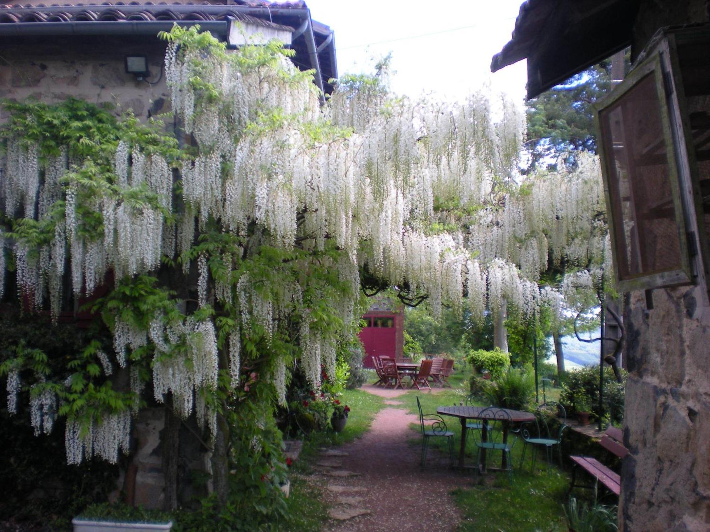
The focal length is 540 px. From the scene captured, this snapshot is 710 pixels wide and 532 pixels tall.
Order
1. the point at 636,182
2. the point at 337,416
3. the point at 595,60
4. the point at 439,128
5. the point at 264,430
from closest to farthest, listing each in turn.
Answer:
the point at 636,182
the point at 595,60
the point at 439,128
the point at 264,430
the point at 337,416

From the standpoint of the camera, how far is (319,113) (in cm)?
419

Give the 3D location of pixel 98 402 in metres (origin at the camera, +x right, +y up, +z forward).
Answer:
(-1.67, -0.89, 3.50)

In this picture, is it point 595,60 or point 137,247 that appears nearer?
point 595,60

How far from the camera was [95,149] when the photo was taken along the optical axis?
3.81 metres

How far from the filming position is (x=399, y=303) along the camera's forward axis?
23.3 feet

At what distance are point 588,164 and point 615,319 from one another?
1708 millimetres

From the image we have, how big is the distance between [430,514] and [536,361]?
3.31 m

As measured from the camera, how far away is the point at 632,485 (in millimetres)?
1933

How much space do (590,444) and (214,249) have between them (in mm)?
4422

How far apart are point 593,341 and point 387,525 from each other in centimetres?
303

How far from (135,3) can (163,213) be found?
237 centimetres

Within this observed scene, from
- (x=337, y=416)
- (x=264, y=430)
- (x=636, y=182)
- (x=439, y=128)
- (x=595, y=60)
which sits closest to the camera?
(x=636, y=182)

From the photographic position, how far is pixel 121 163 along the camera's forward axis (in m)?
3.62

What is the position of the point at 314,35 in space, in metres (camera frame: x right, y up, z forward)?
(-0.40, 2.31, 5.40)

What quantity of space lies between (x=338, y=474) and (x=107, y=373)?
319cm

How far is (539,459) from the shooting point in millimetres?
6613

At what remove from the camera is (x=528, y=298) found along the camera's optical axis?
5688mm

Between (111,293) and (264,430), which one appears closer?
(111,293)

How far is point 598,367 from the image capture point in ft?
22.4

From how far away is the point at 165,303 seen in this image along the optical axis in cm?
346

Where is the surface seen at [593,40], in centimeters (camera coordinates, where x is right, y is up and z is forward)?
(100, 94, 225)

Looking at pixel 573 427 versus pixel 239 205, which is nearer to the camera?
pixel 239 205
